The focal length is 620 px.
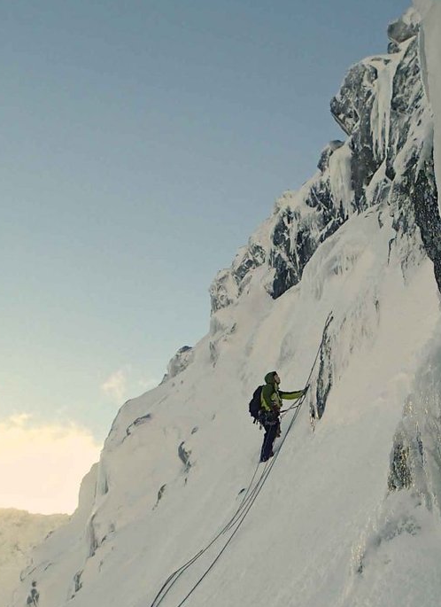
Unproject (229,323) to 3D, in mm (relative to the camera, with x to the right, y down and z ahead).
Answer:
(416, 900, 27806)

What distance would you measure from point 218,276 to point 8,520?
44.7m

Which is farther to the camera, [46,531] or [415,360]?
[46,531]

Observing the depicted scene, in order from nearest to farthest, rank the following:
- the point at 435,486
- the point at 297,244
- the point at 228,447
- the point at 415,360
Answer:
the point at 435,486
the point at 415,360
the point at 228,447
the point at 297,244

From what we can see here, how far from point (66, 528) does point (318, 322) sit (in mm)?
22031

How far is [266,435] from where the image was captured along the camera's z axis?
12044mm

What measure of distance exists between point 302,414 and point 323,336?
1.83m

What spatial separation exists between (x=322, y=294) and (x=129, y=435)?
41.6ft

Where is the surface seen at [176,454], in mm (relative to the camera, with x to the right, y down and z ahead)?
(-1539, 5249, 21828)

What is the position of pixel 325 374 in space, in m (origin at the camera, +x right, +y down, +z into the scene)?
(1.86, 1.25, 11.04)

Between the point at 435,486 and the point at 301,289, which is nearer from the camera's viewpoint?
the point at 435,486

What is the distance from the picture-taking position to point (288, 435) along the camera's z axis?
38.9ft

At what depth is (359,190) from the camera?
20.2 meters

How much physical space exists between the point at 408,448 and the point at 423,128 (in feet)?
9.14

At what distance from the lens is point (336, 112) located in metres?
23.7

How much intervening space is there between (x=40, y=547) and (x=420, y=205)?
33.0m

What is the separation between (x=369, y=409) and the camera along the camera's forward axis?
331 inches

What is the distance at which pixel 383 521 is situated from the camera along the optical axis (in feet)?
17.1

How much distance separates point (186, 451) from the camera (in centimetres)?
1976

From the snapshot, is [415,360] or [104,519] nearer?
[415,360]

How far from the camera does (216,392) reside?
76.3 ft

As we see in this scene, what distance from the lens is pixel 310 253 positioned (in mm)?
23163

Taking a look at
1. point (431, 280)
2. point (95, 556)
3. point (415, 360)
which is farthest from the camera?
point (95, 556)
